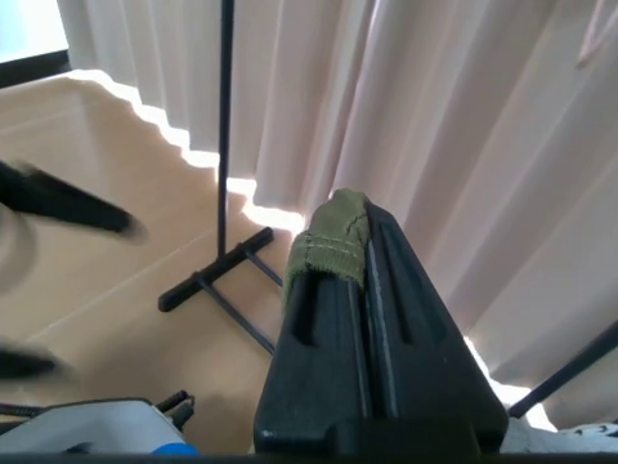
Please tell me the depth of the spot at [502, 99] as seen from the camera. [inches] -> 26.4 inches or so.
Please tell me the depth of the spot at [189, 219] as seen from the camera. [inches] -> 49.8 inches or so.
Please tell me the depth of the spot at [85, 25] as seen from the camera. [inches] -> 50.2 inches or so.
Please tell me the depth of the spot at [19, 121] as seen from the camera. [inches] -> 59.1 inches or so.
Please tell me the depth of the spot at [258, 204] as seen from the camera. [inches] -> 47.6 inches or so.
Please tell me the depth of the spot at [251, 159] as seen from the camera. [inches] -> 44.8 inches or so.
